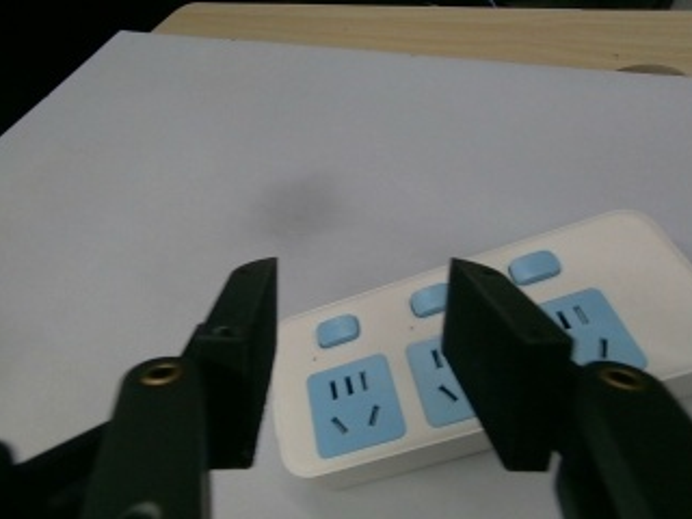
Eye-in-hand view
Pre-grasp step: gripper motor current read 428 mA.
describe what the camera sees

A robot gripper's two black fingers are over a white power strip with blue sockets and switches, lying on a pale tabletop.

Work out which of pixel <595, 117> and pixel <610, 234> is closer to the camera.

Pixel <610, 234>.

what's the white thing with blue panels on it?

a power strip

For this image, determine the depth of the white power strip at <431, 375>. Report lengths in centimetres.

17.9 centimeters.

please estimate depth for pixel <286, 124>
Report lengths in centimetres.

34.5 centimeters.

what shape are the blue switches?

They're rounded rectangles.

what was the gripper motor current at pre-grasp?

It was 428 mA.

